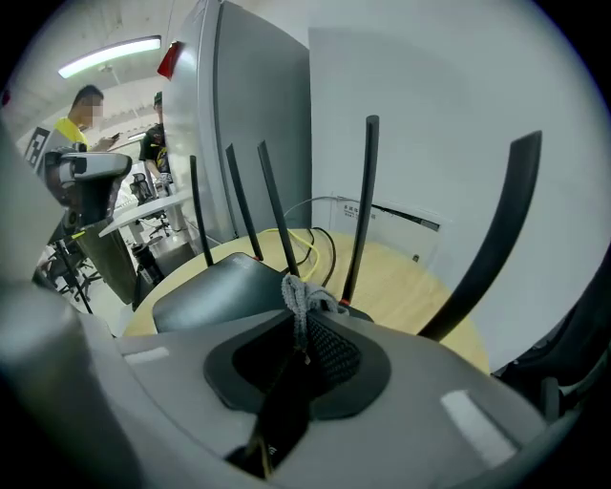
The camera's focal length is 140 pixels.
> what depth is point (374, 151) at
Approx. 0.089 meters
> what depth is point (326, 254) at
Approx. 0.310 meters
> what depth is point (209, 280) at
Approx. 0.186 meters
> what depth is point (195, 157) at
Approx. 0.159 meters
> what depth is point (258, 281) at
Approx. 0.188 meters
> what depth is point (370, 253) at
Approx. 0.312 meters
